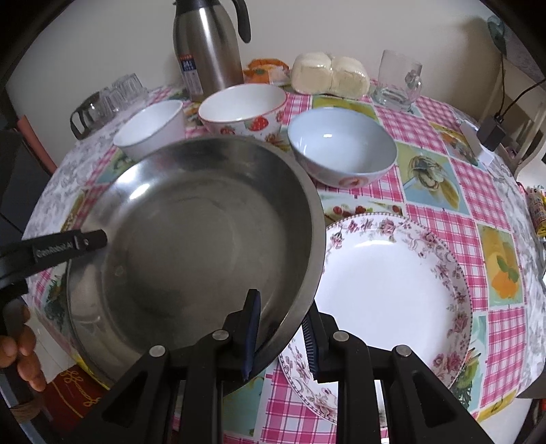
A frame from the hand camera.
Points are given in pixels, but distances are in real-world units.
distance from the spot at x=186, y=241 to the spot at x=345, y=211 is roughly 16 centimeters
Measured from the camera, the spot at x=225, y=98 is 24 centimeters away.
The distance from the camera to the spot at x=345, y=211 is 21 centimeters.
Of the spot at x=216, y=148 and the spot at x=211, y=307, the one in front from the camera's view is the spot at x=211, y=307.
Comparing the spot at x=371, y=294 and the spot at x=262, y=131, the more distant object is the spot at x=262, y=131.
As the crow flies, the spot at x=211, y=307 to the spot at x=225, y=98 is 27 centimeters.
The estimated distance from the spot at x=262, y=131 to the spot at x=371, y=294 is 20 centimeters.
